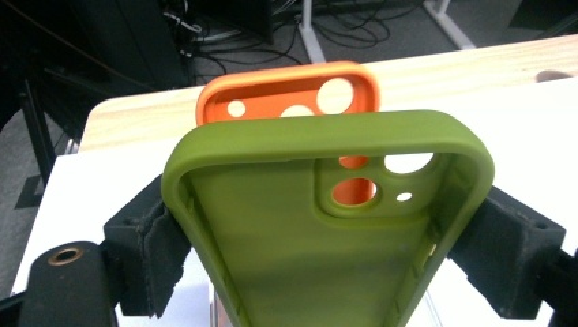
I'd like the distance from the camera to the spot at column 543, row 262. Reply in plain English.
Approximately 63 millimetres.
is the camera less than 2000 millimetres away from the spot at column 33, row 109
Yes.
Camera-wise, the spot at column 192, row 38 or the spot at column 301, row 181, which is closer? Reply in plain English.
The spot at column 301, row 181 is nearer the lens.
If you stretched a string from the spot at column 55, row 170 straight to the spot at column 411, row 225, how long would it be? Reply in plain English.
Around 315 millimetres.
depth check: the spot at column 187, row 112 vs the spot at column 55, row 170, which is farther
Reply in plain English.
That's the spot at column 187, row 112.
